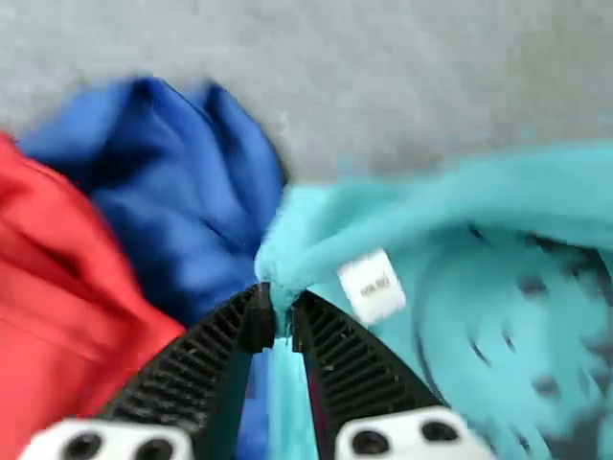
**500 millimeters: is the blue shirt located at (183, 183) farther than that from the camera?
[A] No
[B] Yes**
[A] No

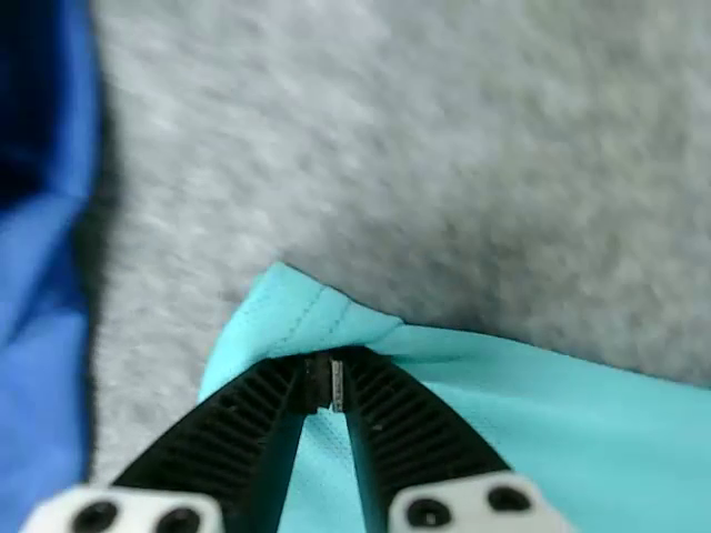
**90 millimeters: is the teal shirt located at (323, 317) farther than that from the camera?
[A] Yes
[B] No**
[A] Yes

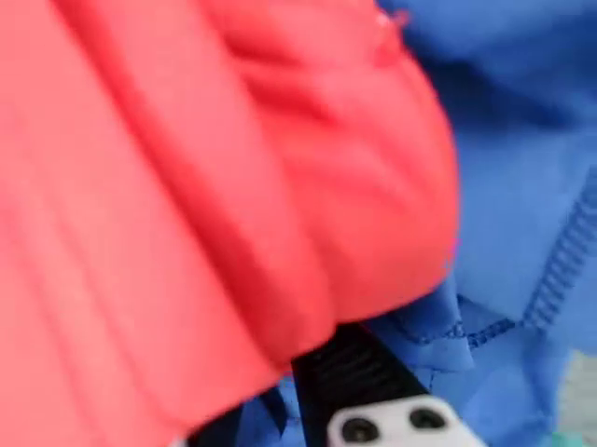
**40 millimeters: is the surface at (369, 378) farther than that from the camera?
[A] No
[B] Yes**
[B] Yes

